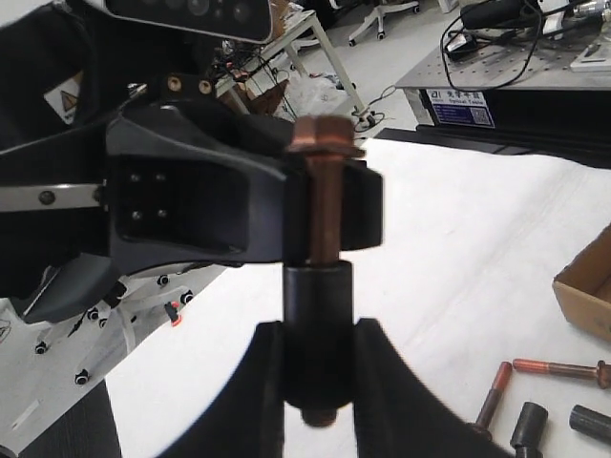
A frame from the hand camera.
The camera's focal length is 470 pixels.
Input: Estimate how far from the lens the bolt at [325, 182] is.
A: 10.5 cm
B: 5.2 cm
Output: A
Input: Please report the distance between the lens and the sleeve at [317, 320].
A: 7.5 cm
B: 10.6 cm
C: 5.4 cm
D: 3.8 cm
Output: B
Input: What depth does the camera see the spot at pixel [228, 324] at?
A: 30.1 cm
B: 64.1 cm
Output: B
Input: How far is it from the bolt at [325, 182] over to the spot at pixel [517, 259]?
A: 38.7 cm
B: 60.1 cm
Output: A
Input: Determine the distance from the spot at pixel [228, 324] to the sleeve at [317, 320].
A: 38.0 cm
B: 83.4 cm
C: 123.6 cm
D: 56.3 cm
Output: D
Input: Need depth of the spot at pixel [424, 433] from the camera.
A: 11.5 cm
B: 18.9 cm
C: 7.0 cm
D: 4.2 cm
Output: C
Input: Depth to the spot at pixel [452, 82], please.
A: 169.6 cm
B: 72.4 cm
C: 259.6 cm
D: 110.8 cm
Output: B
